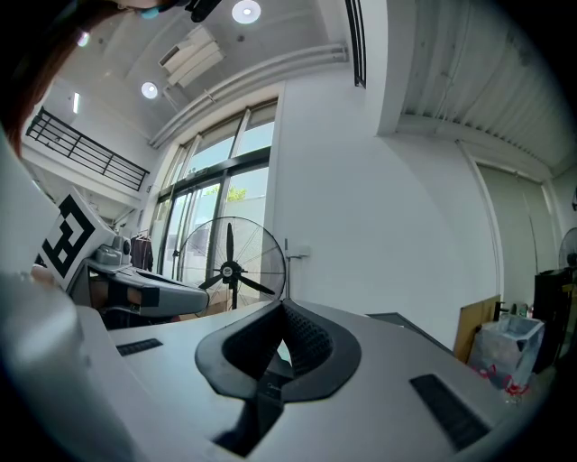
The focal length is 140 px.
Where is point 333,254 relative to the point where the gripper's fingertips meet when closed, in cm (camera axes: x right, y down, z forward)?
(34.3, 11.3, 85.3)

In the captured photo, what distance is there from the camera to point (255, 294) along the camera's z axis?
109.7 centimetres

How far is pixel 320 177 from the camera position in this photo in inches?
44.11

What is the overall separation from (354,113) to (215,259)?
2.429 metres

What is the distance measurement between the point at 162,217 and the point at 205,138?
2.141 m

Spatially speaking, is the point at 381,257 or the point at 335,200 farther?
the point at 335,200

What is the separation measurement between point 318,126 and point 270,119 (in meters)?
1.353

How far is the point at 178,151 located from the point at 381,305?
522.9cm

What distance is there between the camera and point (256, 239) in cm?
101.4

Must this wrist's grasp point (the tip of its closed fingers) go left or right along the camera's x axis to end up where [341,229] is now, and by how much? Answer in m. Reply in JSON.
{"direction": "right", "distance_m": 0.412}

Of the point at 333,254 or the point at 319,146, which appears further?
the point at 319,146

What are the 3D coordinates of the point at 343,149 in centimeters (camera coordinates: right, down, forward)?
(52.4, -77.5, 111.2)

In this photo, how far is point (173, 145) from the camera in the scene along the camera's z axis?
280.0cm

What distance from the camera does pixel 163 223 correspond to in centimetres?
232.2

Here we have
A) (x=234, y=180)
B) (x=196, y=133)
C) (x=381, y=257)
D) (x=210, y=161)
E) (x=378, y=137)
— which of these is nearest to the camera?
(x=381, y=257)

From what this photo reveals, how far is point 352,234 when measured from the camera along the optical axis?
94.8 centimetres

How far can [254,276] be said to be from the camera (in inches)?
38.85

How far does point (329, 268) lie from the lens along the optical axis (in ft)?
3.106

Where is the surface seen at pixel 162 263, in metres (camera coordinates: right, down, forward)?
(-2.392, 0.611, 2.059)

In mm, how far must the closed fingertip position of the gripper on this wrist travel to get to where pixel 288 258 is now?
953

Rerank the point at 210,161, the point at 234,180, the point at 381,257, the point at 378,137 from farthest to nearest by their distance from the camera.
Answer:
the point at 210,161, the point at 234,180, the point at 378,137, the point at 381,257

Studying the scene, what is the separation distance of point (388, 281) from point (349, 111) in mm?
1773

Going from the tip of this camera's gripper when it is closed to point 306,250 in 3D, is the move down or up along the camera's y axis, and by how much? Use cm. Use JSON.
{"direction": "down", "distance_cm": 8.6}

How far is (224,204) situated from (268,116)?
1849 mm

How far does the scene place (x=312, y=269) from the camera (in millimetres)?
985

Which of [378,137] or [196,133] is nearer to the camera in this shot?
[378,137]

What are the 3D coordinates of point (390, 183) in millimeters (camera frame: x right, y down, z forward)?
(847, -397, 924)
